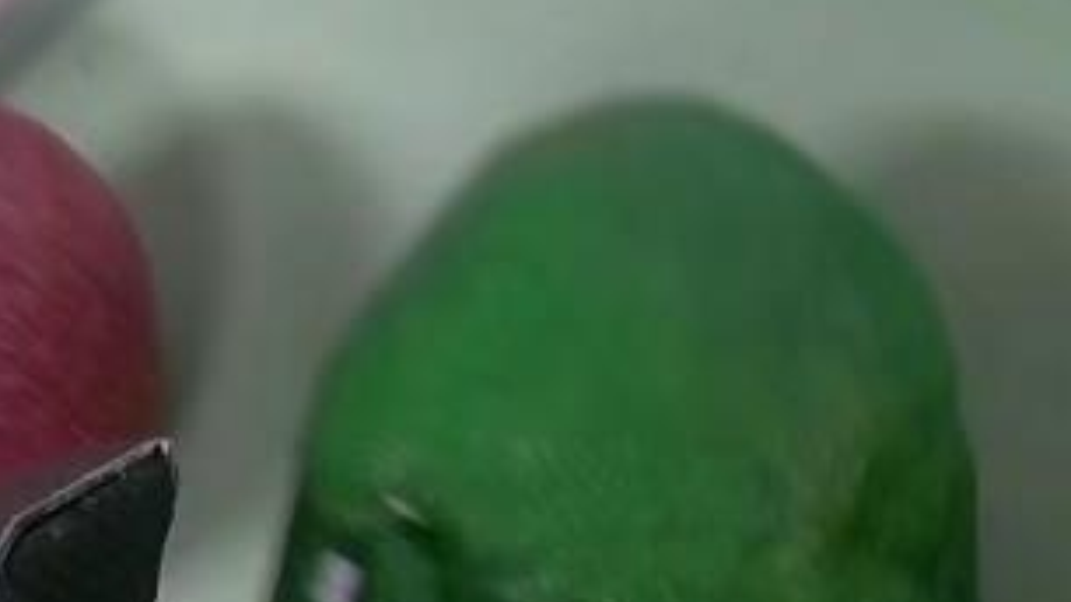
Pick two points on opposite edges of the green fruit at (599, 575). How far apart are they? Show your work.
True span ≈ 5.1 cm
Edges: (276, 586), (975, 563)
Span in pixels = sqrt((975 - 276)^2 + (586 - 563)^2) = 699 px
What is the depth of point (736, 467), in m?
0.089
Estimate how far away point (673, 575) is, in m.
0.087
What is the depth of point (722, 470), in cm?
8.9
